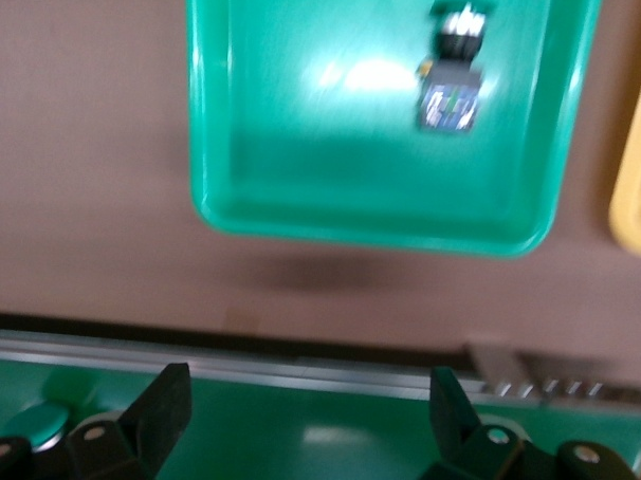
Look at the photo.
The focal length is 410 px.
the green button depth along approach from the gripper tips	11 centimeters
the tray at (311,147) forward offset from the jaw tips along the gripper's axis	15 centimeters
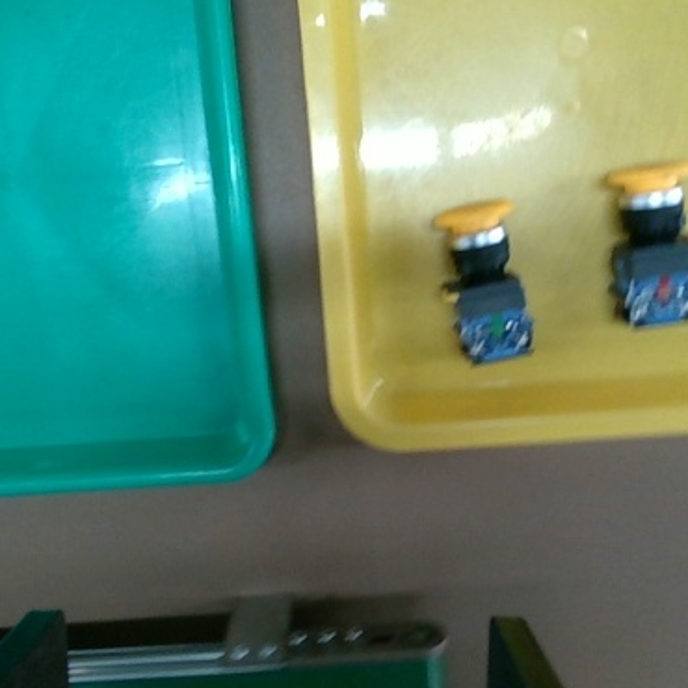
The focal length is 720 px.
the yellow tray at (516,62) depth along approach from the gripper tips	22 centimeters
